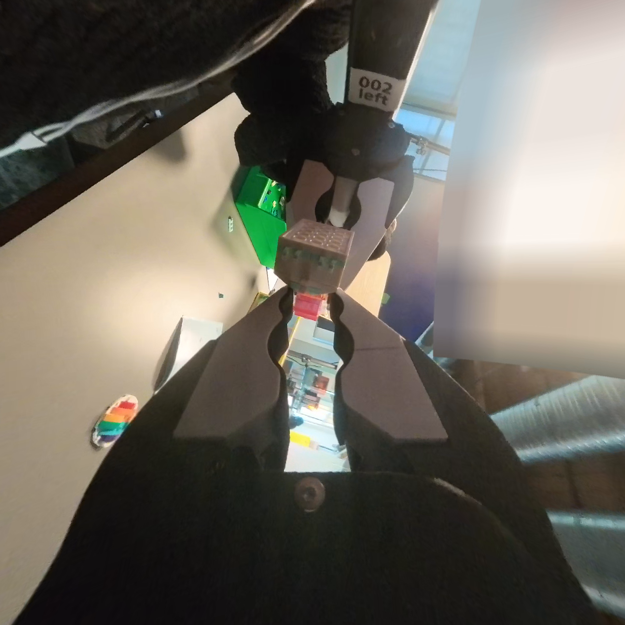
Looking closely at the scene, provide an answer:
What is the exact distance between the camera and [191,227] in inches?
14.44

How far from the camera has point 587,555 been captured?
4.958 ft

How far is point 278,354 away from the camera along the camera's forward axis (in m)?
0.107

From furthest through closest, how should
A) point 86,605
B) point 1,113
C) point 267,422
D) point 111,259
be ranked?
1. point 111,259
2. point 1,113
3. point 267,422
4. point 86,605

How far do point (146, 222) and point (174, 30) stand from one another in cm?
22.9

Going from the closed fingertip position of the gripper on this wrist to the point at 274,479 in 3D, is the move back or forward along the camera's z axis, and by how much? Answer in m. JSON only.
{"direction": "back", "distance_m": 0.101}

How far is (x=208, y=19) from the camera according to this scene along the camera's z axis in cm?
10.4

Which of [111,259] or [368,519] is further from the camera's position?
[111,259]

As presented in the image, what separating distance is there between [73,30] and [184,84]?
0.164 feet

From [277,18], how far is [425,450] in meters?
0.193

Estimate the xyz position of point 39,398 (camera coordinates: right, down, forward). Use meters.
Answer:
(-0.240, 0.075, 0.230)

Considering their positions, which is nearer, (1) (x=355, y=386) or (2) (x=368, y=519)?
(2) (x=368, y=519)

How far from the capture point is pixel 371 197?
7.06 inches

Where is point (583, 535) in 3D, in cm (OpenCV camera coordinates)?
(160.8, 132.7, 155.7)

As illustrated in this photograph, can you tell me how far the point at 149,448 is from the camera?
2.44 inches

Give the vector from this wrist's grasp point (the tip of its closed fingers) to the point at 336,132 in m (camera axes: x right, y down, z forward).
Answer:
(0.018, -0.117, 0.038)

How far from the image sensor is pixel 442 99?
2.297m

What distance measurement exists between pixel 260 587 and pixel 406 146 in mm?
231

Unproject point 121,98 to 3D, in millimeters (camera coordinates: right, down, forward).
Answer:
(-86, -97, 118)

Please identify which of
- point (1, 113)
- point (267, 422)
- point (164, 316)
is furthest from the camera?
point (164, 316)

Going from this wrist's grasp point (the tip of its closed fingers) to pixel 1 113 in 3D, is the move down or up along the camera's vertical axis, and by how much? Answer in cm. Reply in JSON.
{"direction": "up", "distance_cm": 6.0}

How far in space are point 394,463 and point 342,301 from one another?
7.1 centimetres

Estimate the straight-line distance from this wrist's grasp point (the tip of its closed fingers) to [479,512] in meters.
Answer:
0.120

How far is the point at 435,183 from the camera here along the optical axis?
4.753 feet

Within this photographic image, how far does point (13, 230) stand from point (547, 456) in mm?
2797

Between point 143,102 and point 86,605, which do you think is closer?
point 86,605

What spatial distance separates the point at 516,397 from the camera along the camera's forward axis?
2905 millimetres
